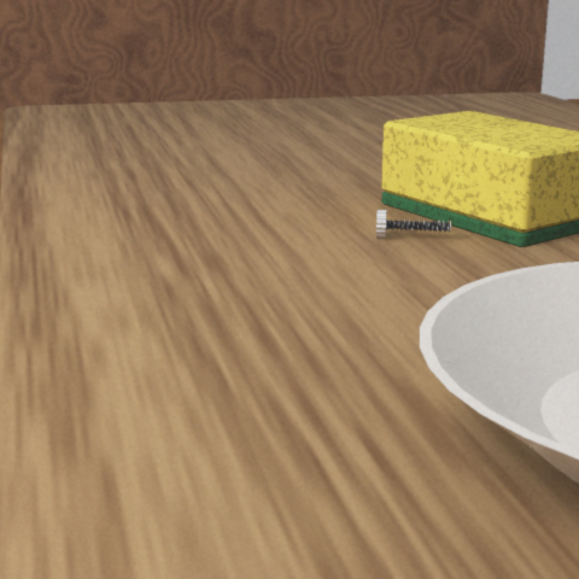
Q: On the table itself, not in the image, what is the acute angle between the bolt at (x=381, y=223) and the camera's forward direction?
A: 84 deg
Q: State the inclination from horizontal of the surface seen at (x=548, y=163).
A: 90 deg
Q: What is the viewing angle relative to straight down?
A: 71 deg
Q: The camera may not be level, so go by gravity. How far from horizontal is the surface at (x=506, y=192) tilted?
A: 90 deg
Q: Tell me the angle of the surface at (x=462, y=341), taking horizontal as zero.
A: 38 deg
